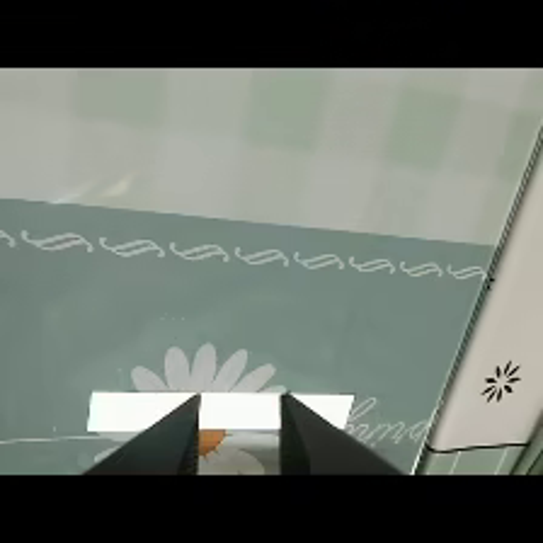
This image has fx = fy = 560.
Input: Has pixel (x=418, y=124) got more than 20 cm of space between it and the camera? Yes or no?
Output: Yes
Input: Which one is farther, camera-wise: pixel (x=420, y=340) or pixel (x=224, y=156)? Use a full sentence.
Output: Of pixel (x=420, y=340) and pixel (x=224, y=156), the more distant from the viewpoint is pixel (x=420, y=340).
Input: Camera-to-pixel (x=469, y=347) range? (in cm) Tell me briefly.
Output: The camera is separated from pixel (x=469, y=347) by 38.0 cm.
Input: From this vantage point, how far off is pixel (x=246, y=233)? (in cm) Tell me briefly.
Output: The depth at pixel (x=246, y=233) is 29.7 cm.
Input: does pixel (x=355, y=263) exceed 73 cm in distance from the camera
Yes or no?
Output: No
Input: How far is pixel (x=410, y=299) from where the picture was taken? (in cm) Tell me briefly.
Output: The camera is separated from pixel (x=410, y=299) by 35.0 cm.
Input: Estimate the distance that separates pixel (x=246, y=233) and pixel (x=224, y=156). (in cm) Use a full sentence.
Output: The actual distance between pixel (x=246, y=233) and pixel (x=224, y=156) is close to 4.3 cm.
